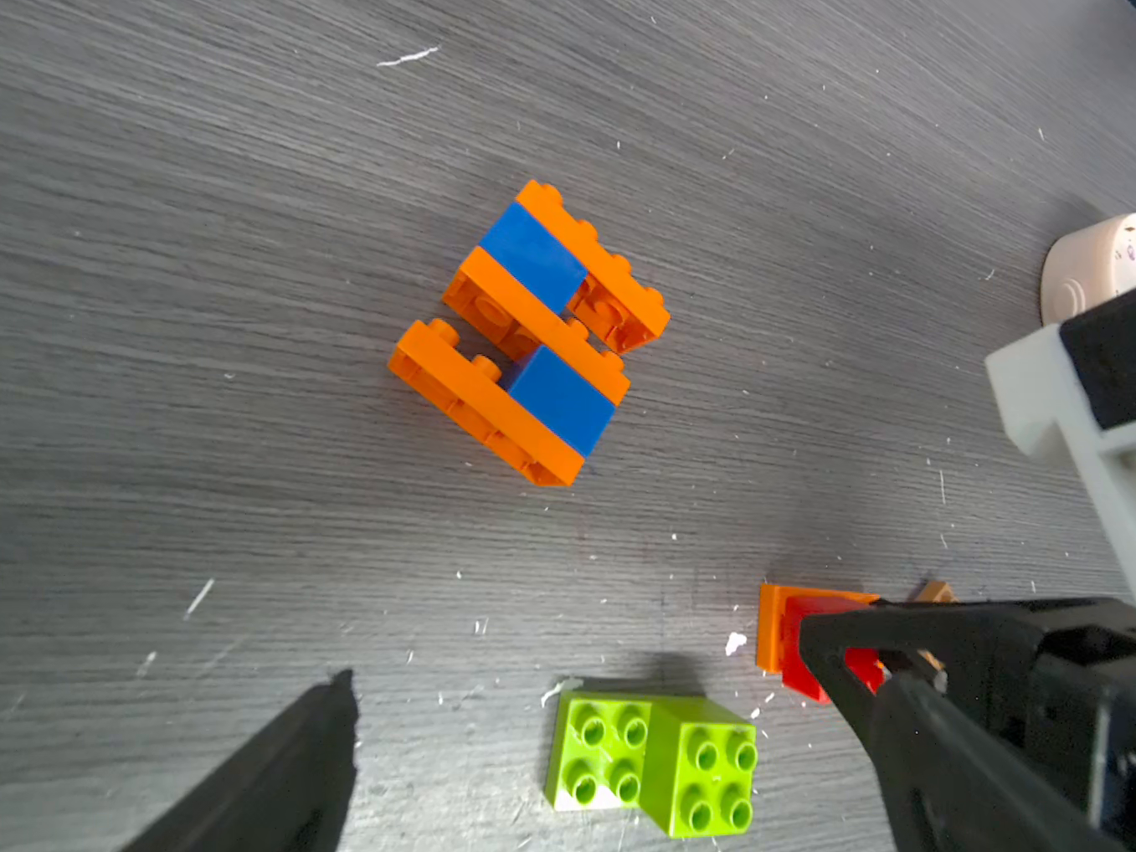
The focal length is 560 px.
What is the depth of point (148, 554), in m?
0.149
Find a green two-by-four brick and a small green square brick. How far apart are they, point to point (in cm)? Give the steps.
Green two-by-four brick: at (655, 751), depth ~ 19.0 cm
Small green square brick: at (604, 724), depth ~ 18.6 cm
Difference in the image plane ~ 2.0 cm
Depth difference = 19.0 - 18.6 = 0.4 cm
Distance = sqrt(difference in the image plane**2 + depth difference**2) = sqrt(2.0**2 + 0.4**2) = 2.0 cm
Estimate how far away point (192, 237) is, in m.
0.162
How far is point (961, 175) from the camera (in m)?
0.352
